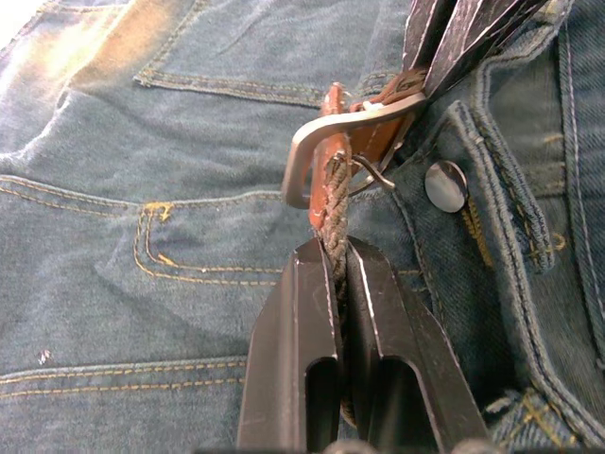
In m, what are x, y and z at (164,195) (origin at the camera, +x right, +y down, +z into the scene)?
(-0.065, -0.014, 0.180)

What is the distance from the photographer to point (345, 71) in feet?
0.619

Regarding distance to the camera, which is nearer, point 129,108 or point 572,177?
point 572,177

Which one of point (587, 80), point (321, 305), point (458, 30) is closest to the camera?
point (321, 305)

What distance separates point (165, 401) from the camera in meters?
0.132

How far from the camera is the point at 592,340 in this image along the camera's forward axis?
9.8 cm

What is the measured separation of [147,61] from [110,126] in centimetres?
5.8

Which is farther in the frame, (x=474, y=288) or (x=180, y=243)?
(x=180, y=243)

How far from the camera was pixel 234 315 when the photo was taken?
0.136 meters

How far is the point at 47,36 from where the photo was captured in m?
0.335

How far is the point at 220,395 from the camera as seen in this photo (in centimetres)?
12.7

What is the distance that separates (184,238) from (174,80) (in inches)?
4.70

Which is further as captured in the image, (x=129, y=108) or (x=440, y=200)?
(x=129, y=108)

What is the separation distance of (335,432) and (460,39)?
0.100 metres

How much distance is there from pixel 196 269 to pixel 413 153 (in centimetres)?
9.4

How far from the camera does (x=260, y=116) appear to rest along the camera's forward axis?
19.0cm

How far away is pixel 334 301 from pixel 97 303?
133 millimetres

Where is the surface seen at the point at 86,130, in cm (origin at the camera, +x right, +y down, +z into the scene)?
(-12.5, -5.4, 21.7)

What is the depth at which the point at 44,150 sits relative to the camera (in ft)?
0.693

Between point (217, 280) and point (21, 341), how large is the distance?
9.8 cm

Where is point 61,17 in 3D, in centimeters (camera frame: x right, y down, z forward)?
(-22.1, -19.2, 34.5)

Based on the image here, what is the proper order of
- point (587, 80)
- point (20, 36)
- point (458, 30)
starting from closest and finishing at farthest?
point (458, 30) → point (587, 80) → point (20, 36)

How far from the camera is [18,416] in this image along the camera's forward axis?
0.146 metres
